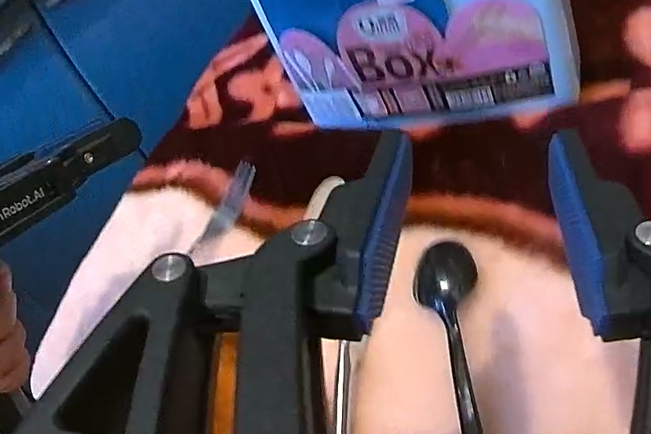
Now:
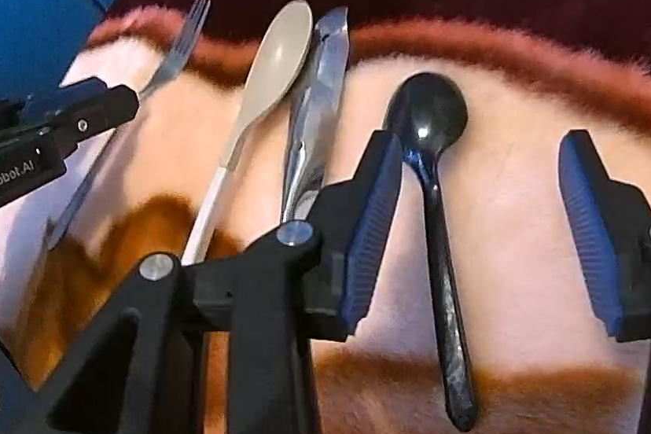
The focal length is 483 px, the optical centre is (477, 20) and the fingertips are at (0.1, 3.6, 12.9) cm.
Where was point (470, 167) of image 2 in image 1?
[481, 311]
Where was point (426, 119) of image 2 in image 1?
[446, 274]
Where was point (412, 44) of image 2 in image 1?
[430, 216]
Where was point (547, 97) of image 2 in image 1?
[537, 256]
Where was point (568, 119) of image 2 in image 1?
[552, 272]
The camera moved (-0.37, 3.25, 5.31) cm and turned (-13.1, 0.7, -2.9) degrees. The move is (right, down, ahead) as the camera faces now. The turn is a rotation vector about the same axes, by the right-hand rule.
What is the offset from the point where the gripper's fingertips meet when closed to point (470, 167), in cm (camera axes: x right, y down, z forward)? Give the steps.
Match in image 1: (481, 311)
Lens distortion: too large to triangulate
Estimated depth: about 14.4 cm
Right of the camera = (x - centre x) * depth / focal length = (470 - 477) * 14.4 / 483 = -0.2 cm
Down from the camera = (y - centre y) * depth / focal length = (167 - 20) * 14.4 / 483 = 4.4 cm
From the fingertips = (right, down, depth) - fingertips = (-0.2, 4.4, 14.4) - (0.1, 3.6, 12.9) = (-0.3, 0.8, 1.5) cm
Between the fingers? maybe
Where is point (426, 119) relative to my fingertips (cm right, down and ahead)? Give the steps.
Match in image 1: (446, 274)
Lens distortion: too large to triangulate
Estimated depth: about 15.0 cm
Right of the camera = (x - centre x) * depth / focal length = (426 - 477) * 15.0 / 483 = -1.6 cm
Down from the camera = (y - centre y) * depth / focal length = (119 - 20) * 15.0 / 483 = 3.1 cm
From the fingertips = (right, down, depth) - fingertips = (-1.6, 3.1, 15.0) - (0.1, 3.6, 12.9) = (-1.7, -0.5, 2.1) cm
Between the fingers? no
